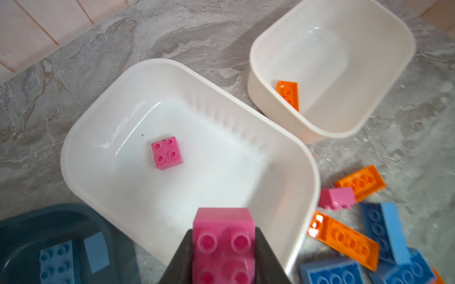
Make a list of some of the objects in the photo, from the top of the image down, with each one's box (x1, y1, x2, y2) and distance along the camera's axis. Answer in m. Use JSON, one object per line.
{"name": "large white plastic container", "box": [248, 0, 415, 144], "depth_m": 0.295}
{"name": "large white plastic container", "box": [61, 59, 320, 273], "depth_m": 0.230}
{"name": "orange toy brick", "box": [276, 81, 299, 111], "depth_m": 0.250}
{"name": "orange toy brick", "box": [335, 165, 386, 202], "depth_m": 0.229}
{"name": "blue toy brick", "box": [360, 203, 411, 265], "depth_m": 0.203}
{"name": "orange toy brick", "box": [308, 211, 380, 271], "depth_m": 0.206}
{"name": "blue toy brick", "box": [84, 231, 109, 274], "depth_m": 0.161}
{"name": "blue toy brick", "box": [40, 240, 79, 284], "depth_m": 0.173}

